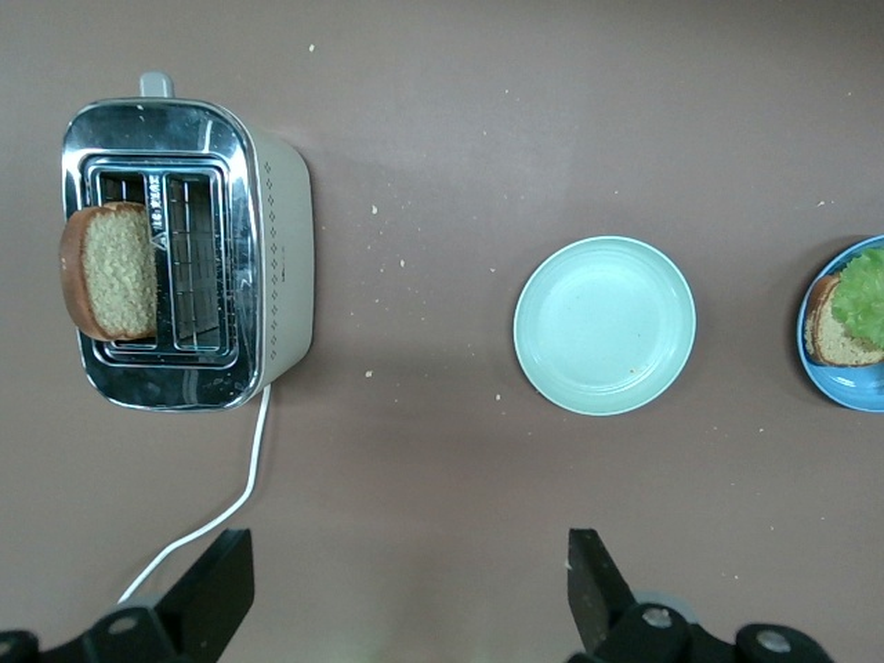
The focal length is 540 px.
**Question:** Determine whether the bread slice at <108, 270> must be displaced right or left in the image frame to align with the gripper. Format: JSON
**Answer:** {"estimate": "right"}

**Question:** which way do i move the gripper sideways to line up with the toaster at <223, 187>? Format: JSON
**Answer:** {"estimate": "left"}

